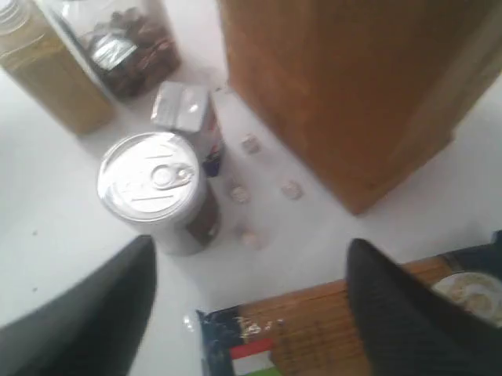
Does the can seen at (152,182) surpass 30 mm in width? Return a boolean. True
How far is the can seen at (152,182) from where the picture was taken? Tell me briefly. Roughly 258 mm.
